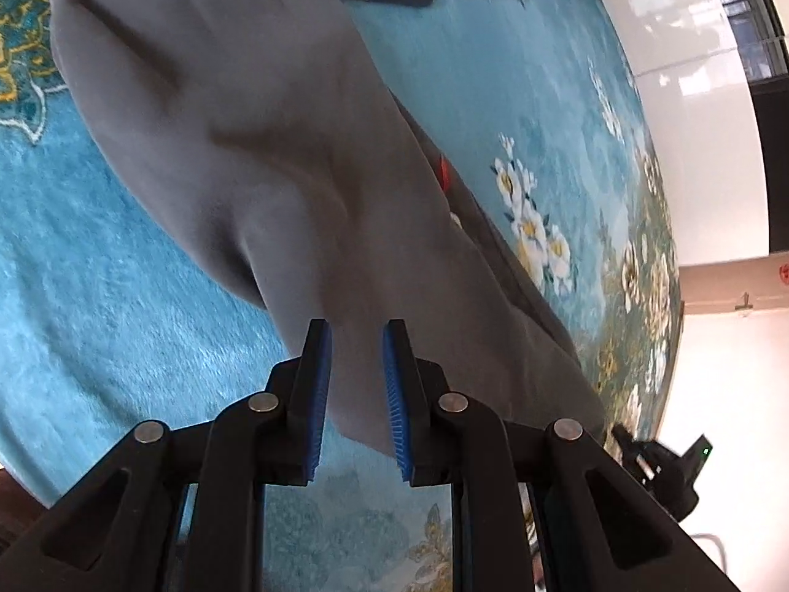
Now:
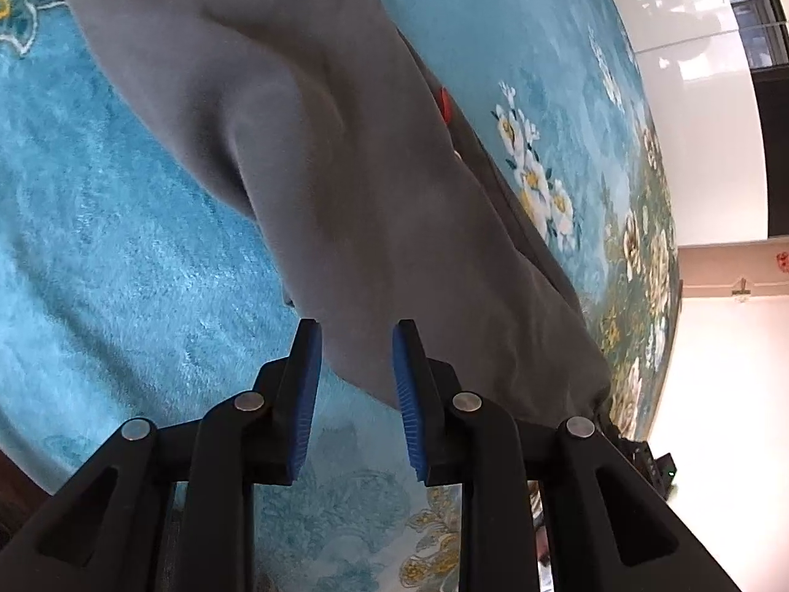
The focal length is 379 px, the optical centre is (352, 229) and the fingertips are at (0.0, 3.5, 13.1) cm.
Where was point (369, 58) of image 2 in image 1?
[371, 141]
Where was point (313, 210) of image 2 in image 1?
[320, 302]
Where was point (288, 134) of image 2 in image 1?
[296, 241]
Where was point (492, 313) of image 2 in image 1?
[486, 369]
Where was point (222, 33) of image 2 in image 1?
[229, 139]
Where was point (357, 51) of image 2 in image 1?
[360, 137]
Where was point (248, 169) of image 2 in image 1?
[261, 274]
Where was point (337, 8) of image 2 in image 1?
[340, 96]
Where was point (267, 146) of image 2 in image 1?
[277, 253]
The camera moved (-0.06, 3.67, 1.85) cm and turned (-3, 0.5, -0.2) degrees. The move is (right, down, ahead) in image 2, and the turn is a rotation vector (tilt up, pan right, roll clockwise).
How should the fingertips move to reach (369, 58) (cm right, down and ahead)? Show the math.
Match in image 1: (371, 141)
Lens distortion: too large to triangulate
Depth ≈ 21.1 cm
Right of the camera ≈ 1.0 cm
Down from the camera ≈ -10.3 cm
Offset = (right, down, depth) − fingertips = (1.0, -10.3, 21.1) − (0.0, 3.5, 13.1) = (1.0, -13.8, 8.0) cm
If I closed now, would that point be between the fingertips? no
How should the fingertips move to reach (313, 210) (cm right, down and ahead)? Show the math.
Match in image 1: (320, 302)
Lens distortion: small
With the camera's turn undone = (320, 302) rotated by (3, -0.5, 0.2) degrees = (317, 282)
Shift in y = 282 − 210 = 72 px
Pixels from centre = 282 − 229 = 53 px
Depth = (focal length × move down − pixels from centre × move ahead) ÷ shift = (379 × 3.67 − 53 × 1.85) ÷ 72 = (1390.93 − 98.05) ÷ 72 = 1292.88 ÷ 72 = 18.0 cm
Right of the camera = (x − centre x) × depth ÷ focal length = (313 − 352) × 18.0 ÷ 379 = -1.9 cm
Down from the camera = (y − centre y) × depth ÷ focal length = (210 − 229) × 18.0 ÷ 379 = -0.9 cm
Offset = (right, down, depth) − fingertips = (-1.9, -0.9, 18.0) − (0.0, 3.5, 13.1) = (-1.9, -4.4, 4.9) cm
If I closed now, would that point be between the fingertips? no
